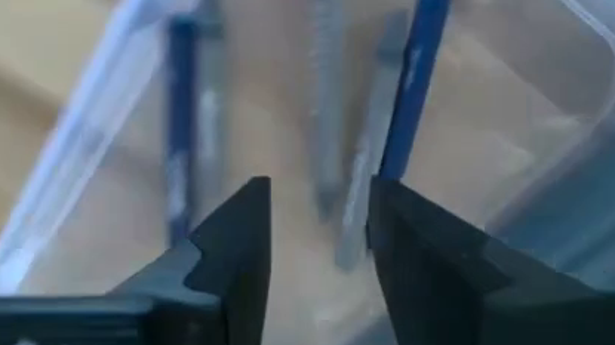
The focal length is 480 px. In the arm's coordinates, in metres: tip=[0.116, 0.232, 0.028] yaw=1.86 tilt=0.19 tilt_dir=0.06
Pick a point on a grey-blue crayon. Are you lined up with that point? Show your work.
Grey-blue crayon: pixel (391, 48)
Spot straight below the gripper: (321, 108)
Error right in the picture ≈ 0.018 m
Error up in the picture ≈ 0.019 m
Picture right, in the arm's axes = (cos(yaw), sin(yaw)) = (cos(1.86), sin(1.86)) = (-0.285, 0.958)
Picture up, in the arm's axes = (-sin(yaw), cos(yaw)) = (-0.958, -0.285)
Move = error right × picture right + error up × picture up = 0.018 × (-0.285, 0.958) + 0.019 × (-0.958, -0.285) = (-0.023, 0.012) m
Target = tip + move = (0.116, 0.232) + (-0.023, 0.012) = (0.093, 0.244) m
Length of the move = √((-0.023)² + 0.012²) = 0.026 m
Lined up (within 0.02 m)? 0.026 ≥ 0.02, so no
